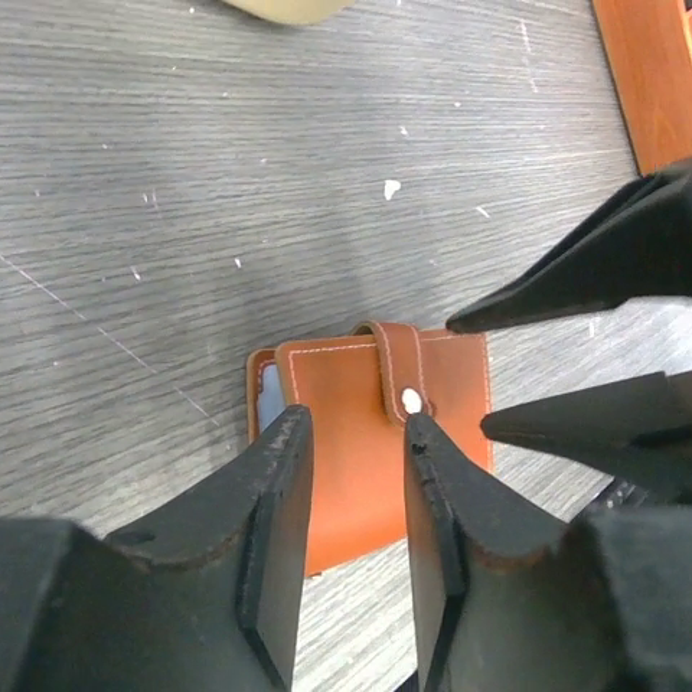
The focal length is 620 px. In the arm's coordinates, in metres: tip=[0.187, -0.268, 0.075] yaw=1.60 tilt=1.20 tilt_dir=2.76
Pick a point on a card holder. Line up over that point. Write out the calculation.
Card holder: at (385, 374)
Where the gripper would land: (218, 428)
Offset right in the image ≈ 0.047 m
Offset up in the image ≈ 0.019 m
Image right, in the arm's axes = (cos(yaw), sin(yaw)) = (cos(1.60), sin(1.60)) = (-0.029, 1.000)
Image up, in the arm's axes = (-sin(yaw), cos(yaw)) = (-1.000, -0.029)
Move = offset right × image right + offset up × image up = 0.047 × (-0.029, 1.000) + 0.019 × (-1.000, -0.029) = (-0.020, 0.046) m
New position = tip + move = (0.187, -0.268) + (-0.020, 0.046) = (0.167, -0.222) m
Length of the move = √((-0.020)² + 0.046²) = 0.050 m
Already lined up (within 0.02 m)? 0.050 ≥ 0.02, so no
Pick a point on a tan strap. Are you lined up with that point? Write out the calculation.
Tan strap: at (398, 338)
Where the gripper would land: (218, 428)
Offset right in the image ≈ 0.053 m
Offset up in the image ≈ 0.031 m
Image right, in the arm's axes = (cos(yaw), sin(yaw)) = (cos(1.60), sin(1.60)) = (-0.029, 1.000)
Image up, in the arm's axes = (-sin(yaw), cos(yaw)) = (-1.000, -0.029)
Move = offset right × image right + offset up × image up = 0.053 × (-0.029, 1.000) + 0.031 × (-1.000, -0.029) = (-0.033, 0.052) m
New position = tip + move = (0.187, -0.268) + (-0.033, 0.052) = (0.154, -0.216) m
Length of the move = √((-0.033)² + 0.052²) = 0.062 m
Lined up (within 0.02 m)? 0.062 ≥ 0.02, so no
